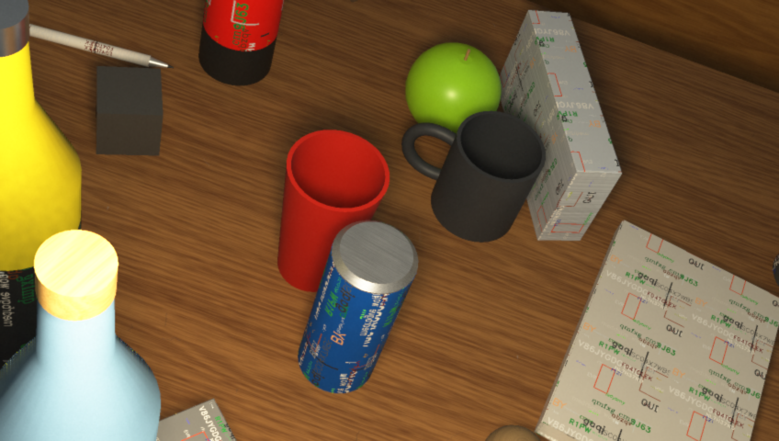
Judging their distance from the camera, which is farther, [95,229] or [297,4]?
[297,4]

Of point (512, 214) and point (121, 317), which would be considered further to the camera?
point (512, 214)

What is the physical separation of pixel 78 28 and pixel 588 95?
0.411 metres

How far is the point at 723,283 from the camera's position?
0.858 meters

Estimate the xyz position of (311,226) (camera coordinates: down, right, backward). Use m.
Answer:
(0.004, -0.051, -0.715)

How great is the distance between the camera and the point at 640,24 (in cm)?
124.2

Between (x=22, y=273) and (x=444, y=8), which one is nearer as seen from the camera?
(x=22, y=273)

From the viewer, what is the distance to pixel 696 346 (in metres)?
0.815

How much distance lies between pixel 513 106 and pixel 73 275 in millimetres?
571

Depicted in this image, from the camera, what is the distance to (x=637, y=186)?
92.4cm

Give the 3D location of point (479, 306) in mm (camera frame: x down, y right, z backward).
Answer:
(64, 66, -813)

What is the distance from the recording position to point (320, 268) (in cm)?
75.8

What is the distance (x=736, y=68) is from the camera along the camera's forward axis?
125.3 centimetres

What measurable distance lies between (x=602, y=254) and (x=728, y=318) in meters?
0.107

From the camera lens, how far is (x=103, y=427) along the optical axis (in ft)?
1.535

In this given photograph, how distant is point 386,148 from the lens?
885 millimetres

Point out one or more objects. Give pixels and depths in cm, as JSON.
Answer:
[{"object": "pen", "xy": [95, 47], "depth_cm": 86.8}, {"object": "cup", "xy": [330, 182], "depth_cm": 76.7}]

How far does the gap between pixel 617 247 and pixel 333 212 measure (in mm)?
268
